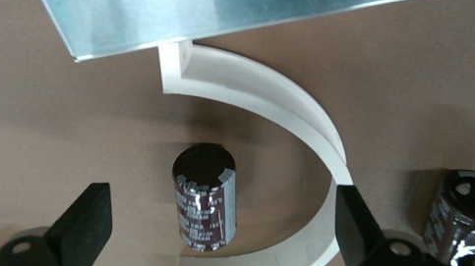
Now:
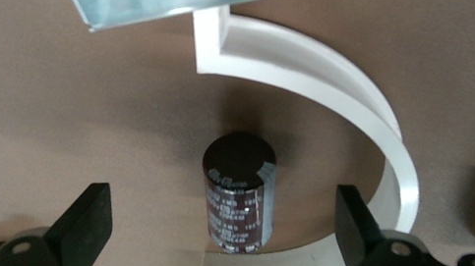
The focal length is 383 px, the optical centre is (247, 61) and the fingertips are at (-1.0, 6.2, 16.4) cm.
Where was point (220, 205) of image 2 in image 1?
[187, 206]
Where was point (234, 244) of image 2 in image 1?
[201, 242]
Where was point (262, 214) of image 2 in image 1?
[223, 214]
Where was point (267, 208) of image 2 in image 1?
[229, 209]
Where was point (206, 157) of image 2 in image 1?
[175, 166]
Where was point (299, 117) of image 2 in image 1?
[255, 129]
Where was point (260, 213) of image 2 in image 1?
[221, 213]
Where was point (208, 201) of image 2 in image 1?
[178, 204]
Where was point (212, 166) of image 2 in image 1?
[180, 172]
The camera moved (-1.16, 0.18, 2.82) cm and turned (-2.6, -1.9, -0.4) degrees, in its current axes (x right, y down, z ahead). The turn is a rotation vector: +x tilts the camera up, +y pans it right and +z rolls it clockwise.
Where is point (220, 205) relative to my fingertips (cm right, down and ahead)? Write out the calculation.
In image 1: (187, 206)
Lens distortion: small
Without the rotation = (187, 206) rotated by (2.6, 1.9, 0.4) degrees = (200, 185)
Shift in x = 200 - 220 = -20 px
Pixels from centre = 200 - 247 = -47 px
Depth = (focal length * move right - pixels from centre * move ahead) / shift = (383 * (-1.16) - (-47) * 2.82) / (-20) = (-444.28 - (-132.54)) / (-20) = -311.74 / (-20) = 15.6 cm
Right of the camera = (x - centre x) * depth / focal length = (220 - 247) * 15.6 / 383 = -1.1 cm
Down from the camera = (y - centre y) * depth / focal length = (205 - 61) * 15.6 / 383 = 5.9 cm
Offset = (right, down, depth) - fingertips = (-1.1, 5.9, 15.6) - (-1.0, 6.2, 16.4) = (-0.1, -0.3, -0.8) cm
Between the fingers? yes
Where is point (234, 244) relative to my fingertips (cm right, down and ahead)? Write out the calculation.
In image 1: (201, 242)
Lens distortion: small
Without the rotation = (201, 242) rotated by (2.6, 1.9, 0.4) degrees = (213, 220)
Shift in y = 220 - 244 = -24 px
Pixels from centre = 220 - 61 = 159 px
Depth = (focal length * move down - pixels from centre * move ahead) / shift = (383 * 0.18 - 159 * 2.82) / (-24) = (68.94 - 448.38) / (-24) = -379.44 / (-24) = 15.8 cm
Right of the camera: about -0.5 cm
Down from the camera: about 7.7 cm
Offset = (right, down, depth) - fingertips = (-0.5, 7.7, 15.8) - (-1.0, 6.2, 16.4) = (0.5, 1.5, -0.6) cm
Between the fingers? maybe
